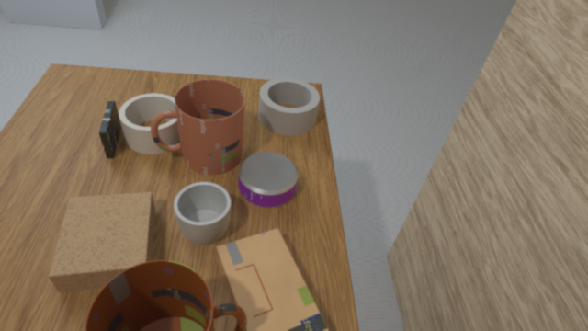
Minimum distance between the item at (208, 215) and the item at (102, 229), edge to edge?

3.0 cm.

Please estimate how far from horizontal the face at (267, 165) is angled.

0°.

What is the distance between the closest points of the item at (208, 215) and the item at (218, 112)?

6.0 cm.

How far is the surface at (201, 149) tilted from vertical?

2°.

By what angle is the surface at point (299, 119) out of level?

90°.

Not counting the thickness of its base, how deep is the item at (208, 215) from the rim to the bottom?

4.6 cm.

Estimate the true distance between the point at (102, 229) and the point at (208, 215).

12.8 cm.

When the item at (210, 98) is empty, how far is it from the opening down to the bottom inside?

10.4 cm.

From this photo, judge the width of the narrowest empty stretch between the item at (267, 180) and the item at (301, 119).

8.0 cm.

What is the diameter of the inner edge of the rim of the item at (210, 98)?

9.3 cm.

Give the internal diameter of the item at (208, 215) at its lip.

6.0 cm.

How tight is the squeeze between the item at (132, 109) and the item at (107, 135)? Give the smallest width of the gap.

0.8 cm.

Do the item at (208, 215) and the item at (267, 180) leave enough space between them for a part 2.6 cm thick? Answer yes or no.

Yes.

